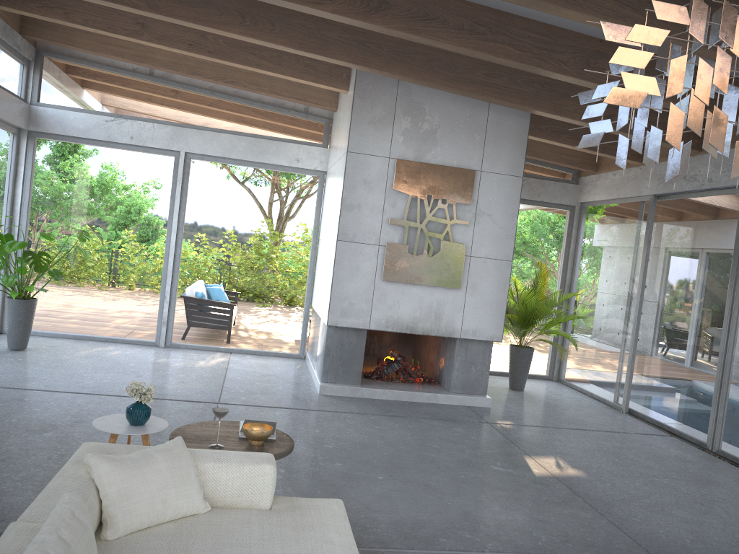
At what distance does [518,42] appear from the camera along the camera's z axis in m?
5.36

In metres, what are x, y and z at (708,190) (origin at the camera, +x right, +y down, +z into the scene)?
(3.74, -0.95, 7.05)

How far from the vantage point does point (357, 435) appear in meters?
5.68

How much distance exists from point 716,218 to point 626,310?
1758 millimetres

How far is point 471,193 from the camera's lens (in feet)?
23.6

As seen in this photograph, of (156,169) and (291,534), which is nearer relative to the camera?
(291,534)

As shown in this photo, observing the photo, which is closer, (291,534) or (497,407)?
(291,534)

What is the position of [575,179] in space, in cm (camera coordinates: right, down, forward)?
(311, -147, 967)

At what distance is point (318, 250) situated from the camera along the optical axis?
892cm

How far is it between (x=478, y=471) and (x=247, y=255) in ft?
16.4

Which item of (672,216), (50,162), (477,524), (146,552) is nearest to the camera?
(146,552)

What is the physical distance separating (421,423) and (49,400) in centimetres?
342

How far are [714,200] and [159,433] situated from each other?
610 cm

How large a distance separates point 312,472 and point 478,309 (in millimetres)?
3329

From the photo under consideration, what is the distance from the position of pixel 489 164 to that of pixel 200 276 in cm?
423

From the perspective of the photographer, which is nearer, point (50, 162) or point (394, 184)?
point (394, 184)

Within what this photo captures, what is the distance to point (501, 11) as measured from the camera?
5.32 meters

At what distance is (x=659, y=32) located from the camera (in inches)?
61.4

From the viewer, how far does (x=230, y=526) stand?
2905 millimetres

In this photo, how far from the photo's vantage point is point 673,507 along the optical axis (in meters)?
4.78

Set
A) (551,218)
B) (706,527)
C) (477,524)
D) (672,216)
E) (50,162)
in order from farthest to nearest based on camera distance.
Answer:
(551,218), (50,162), (672,216), (706,527), (477,524)

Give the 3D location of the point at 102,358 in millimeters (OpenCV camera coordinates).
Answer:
(-3173, 966, 7614)

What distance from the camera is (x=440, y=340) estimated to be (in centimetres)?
804
